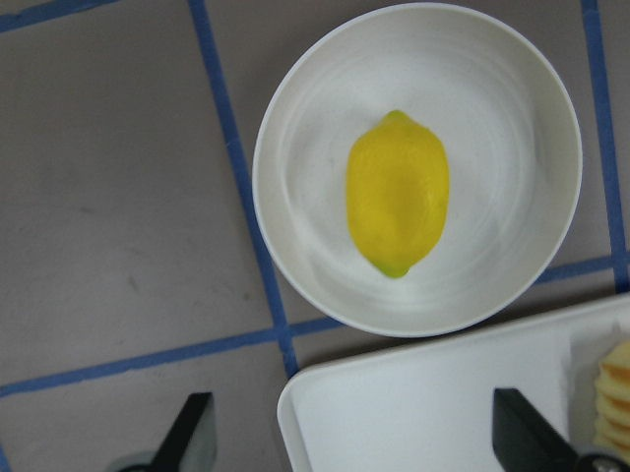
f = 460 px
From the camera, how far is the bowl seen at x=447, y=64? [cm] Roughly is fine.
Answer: roughly 28 centimeters
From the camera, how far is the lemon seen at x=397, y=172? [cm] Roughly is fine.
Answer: roughly 24 centimeters
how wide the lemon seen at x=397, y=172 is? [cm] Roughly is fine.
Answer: roughly 5 centimeters
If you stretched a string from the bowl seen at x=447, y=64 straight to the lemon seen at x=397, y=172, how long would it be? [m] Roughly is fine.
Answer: roughly 0.09 meters
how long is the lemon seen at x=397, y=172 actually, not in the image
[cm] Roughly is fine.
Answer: roughly 10 centimeters
